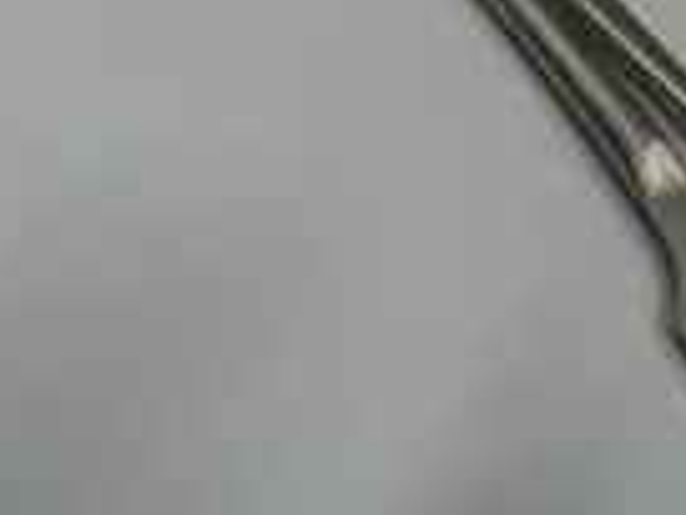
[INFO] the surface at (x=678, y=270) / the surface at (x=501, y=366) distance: 38 millimeters
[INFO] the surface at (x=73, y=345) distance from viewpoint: 157 millimeters
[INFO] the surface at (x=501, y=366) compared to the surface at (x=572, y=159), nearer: the surface at (x=501, y=366)
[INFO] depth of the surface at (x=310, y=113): 198 millimeters
